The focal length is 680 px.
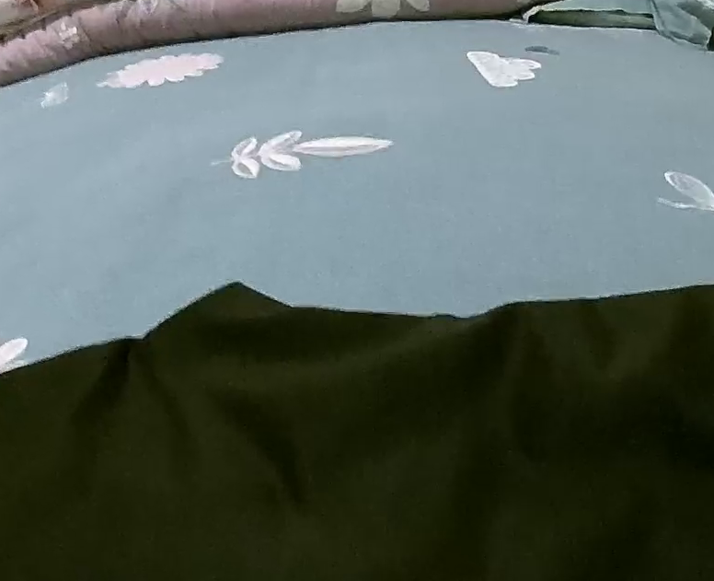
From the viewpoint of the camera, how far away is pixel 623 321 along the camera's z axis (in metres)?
0.234

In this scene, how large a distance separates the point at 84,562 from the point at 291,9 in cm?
87.5

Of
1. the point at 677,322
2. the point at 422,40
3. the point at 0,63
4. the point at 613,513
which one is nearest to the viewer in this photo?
the point at 613,513

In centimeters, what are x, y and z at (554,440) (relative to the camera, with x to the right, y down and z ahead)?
(6.3, 4.5, 20.7)

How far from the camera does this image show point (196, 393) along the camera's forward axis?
0.811 ft

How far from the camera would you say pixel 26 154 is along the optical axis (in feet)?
1.932

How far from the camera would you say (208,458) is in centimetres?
22.2

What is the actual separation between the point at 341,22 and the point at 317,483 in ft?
2.780

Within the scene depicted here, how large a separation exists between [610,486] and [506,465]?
34mm

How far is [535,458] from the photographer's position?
0.205 metres

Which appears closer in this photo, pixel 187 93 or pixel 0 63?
pixel 187 93

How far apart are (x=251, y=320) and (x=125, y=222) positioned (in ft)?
0.619

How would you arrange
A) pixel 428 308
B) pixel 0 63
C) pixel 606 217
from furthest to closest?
pixel 0 63 > pixel 606 217 > pixel 428 308

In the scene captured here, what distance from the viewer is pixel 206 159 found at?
19.60 inches

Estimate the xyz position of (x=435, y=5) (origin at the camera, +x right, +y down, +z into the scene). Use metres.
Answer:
(0.117, -0.406, 0.911)

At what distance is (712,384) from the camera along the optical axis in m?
0.203

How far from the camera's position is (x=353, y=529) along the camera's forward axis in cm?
19.3

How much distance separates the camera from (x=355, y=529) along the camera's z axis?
0.633ft

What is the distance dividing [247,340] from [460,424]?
93mm

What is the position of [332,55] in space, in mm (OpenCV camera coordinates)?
(-22, -269, 751)

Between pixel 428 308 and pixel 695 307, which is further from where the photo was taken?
pixel 428 308

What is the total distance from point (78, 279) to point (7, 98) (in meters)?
0.632
